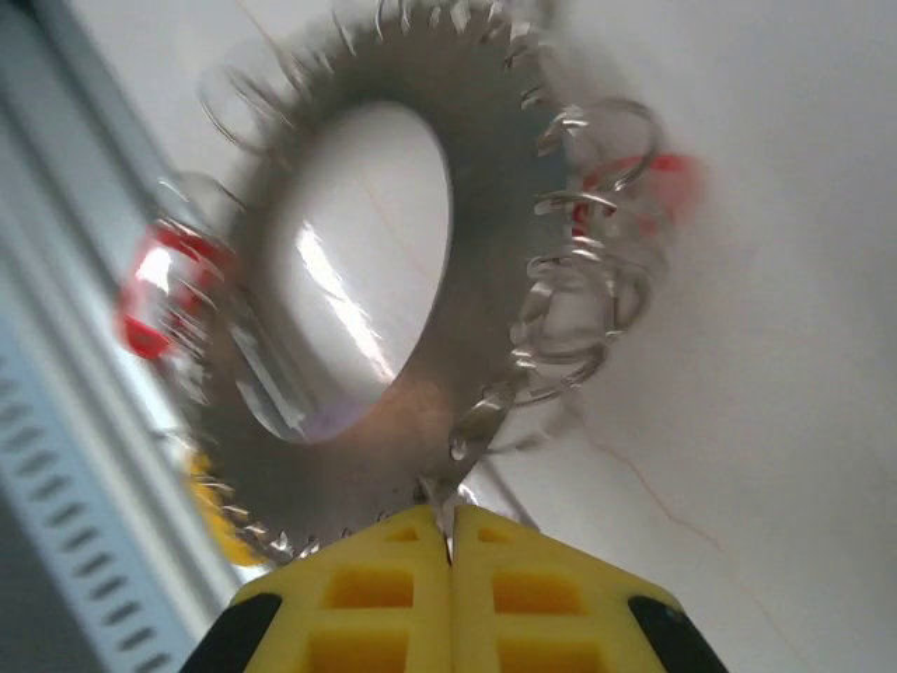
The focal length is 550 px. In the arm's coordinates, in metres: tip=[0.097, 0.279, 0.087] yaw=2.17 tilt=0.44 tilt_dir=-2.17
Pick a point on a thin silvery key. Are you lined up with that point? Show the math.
Thin silvery key: pixel (474, 435)
Going straight down, the gripper lands at: (475, 477)
Error right in the image ≈ 0.000 m
Error up in the image ≈ 0.010 m
Image right, in the arm's axes = (cos(yaw), sin(yaw)) = (cos(2.17), sin(2.17)) = (-0.564, 0.826)
Image up, in the arm's axes = (-sin(yaw), cos(yaw)) = (-0.826, -0.564)
Move = error right × image right + error up × image up = 0.000 × (-0.564, 0.826) + 0.010 × (-0.826, -0.564) = (-0.008, -0.006) m
Goal = tip + move = (0.097, 0.279) + (-0.008, -0.006) = (0.089, 0.273) m
Distance to move = √((-0.008)² + (-0.006)²) = 0.010 m
Lined up (within 0.02 m)? 0.010 < 0.02, so yes
